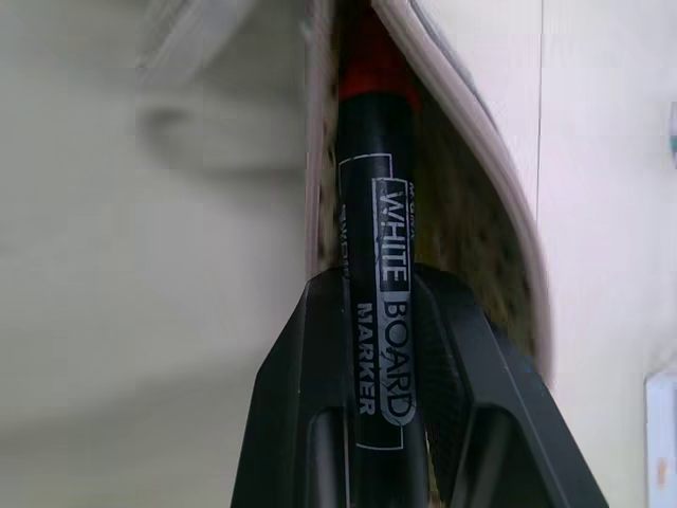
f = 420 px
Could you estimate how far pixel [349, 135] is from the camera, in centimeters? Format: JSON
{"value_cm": 9}

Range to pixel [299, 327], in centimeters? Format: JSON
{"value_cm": 7}

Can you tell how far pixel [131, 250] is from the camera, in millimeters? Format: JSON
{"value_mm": 118}

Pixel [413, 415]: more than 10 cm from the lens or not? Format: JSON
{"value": false}

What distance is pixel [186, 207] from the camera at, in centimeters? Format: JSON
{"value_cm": 13}

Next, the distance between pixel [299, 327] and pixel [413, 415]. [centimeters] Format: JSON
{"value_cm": 3}

